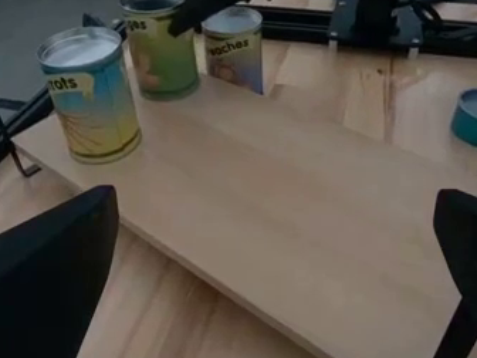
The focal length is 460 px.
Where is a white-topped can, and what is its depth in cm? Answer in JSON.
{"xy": [233, 50], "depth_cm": 49.2}
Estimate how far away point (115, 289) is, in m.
0.349
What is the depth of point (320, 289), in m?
0.296
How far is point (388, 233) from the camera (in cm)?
32.8
